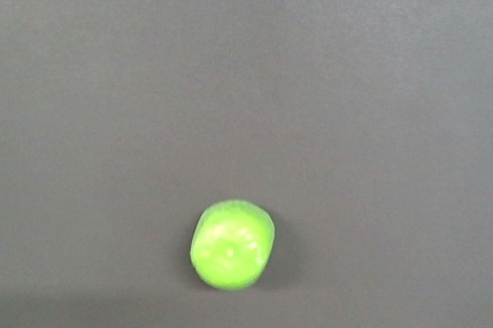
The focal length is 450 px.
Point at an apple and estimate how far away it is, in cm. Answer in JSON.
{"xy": [231, 244], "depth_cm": 35.0}
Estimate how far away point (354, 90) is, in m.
0.39
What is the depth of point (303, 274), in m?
0.42
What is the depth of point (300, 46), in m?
0.38
